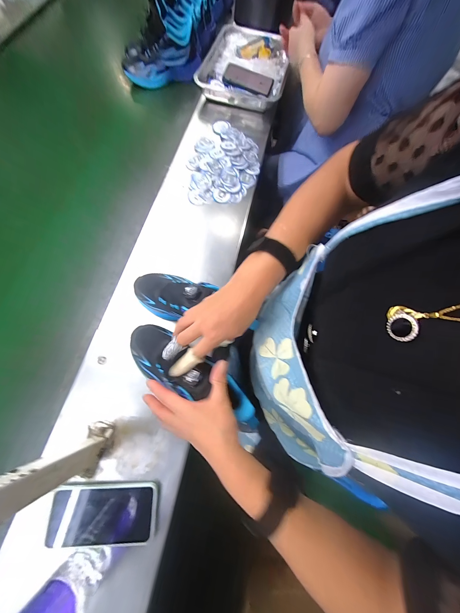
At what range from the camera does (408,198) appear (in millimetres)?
141

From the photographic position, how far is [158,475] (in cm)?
36.2

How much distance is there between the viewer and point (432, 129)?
0.167 m

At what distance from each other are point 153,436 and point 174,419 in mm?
136

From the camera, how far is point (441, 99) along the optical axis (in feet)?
0.544

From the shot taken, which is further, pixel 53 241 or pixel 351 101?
pixel 53 241

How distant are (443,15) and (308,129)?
0.279 metres

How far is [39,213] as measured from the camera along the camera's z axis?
0.620m

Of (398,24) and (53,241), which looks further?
(53,241)

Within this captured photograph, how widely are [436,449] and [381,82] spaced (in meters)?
0.661

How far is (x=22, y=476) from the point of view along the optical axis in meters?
0.222

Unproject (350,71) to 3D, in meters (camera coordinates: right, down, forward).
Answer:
(0.235, -0.459, 0.416)

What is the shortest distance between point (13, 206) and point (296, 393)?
0.855 metres

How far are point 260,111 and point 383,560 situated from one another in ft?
3.025

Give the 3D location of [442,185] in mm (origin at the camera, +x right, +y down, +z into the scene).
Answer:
(126, -72, 127)

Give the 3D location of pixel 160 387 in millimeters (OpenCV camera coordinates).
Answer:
(-98, 115, 302)

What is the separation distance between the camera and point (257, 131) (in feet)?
2.131

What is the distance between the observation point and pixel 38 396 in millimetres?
638

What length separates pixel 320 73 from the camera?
1.542 ft

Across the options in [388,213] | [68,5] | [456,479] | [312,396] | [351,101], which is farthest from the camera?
[68,5]

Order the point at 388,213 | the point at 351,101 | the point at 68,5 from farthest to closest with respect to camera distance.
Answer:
the point at 68,5, the point at 351,101, the point at 388,213

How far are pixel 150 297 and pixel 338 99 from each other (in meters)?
0.586
